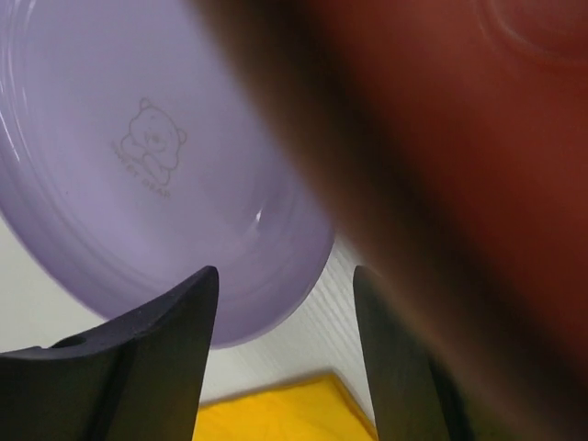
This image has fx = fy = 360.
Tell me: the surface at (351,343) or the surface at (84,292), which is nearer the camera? the surface at (351,343)
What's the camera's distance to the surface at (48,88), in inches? around 7.2 inches
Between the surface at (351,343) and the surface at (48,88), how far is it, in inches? around 7.9 inches
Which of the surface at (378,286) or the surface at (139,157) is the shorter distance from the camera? the surface at (378,286)
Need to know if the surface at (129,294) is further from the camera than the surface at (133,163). yes
